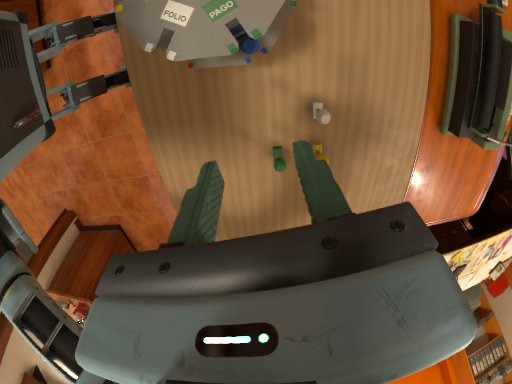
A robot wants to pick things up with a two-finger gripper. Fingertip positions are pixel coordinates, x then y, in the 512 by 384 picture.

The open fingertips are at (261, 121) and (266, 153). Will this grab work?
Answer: No

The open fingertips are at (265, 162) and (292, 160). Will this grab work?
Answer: Yes

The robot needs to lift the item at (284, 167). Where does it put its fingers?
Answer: [[275, 173], [283, 143]]

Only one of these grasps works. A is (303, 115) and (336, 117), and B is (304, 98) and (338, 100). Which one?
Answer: A

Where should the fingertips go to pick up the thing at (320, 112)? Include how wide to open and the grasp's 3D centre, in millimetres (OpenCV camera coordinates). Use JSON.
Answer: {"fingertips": [[310, 120], [329, 104]], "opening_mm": 43, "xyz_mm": [110, -136, 365]}

